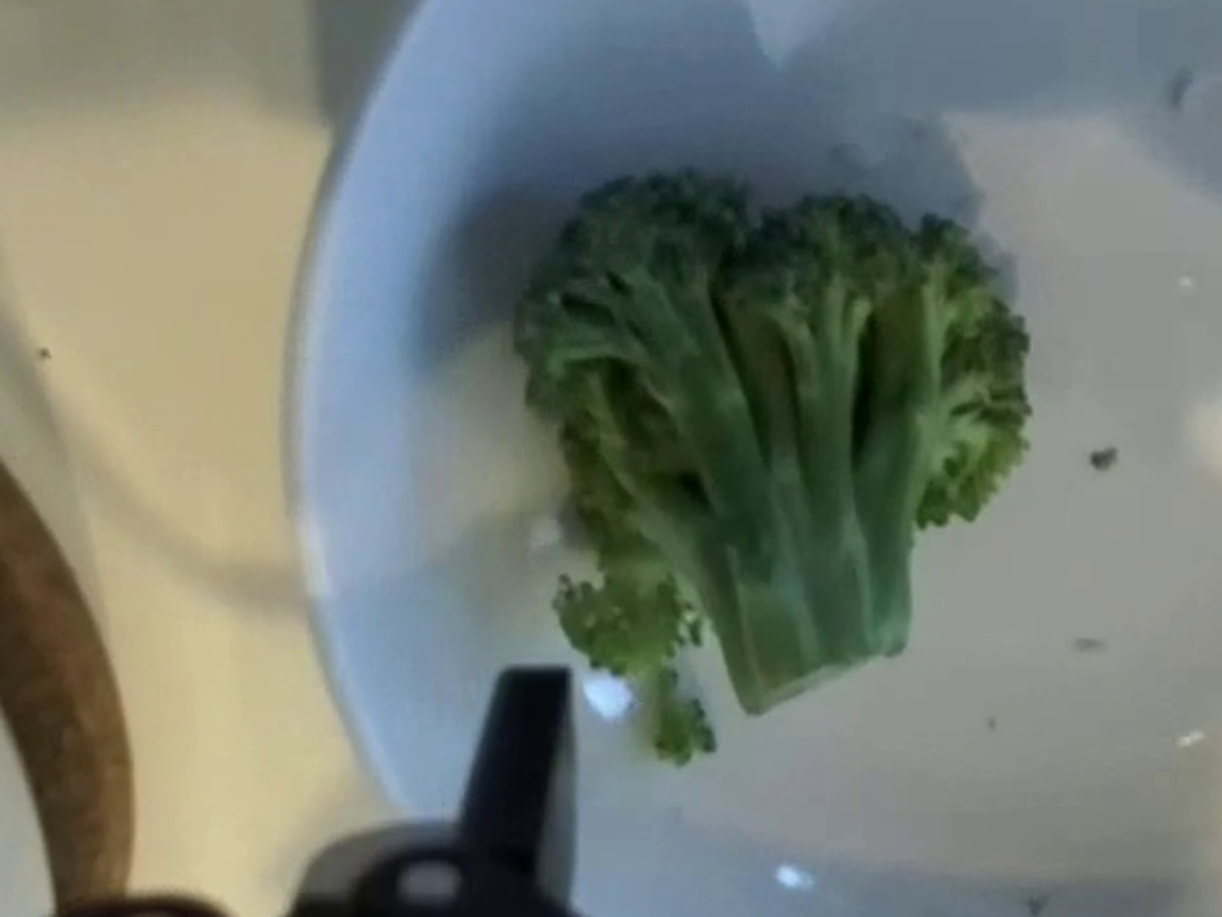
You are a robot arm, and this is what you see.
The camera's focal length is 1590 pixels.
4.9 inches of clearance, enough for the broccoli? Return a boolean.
true
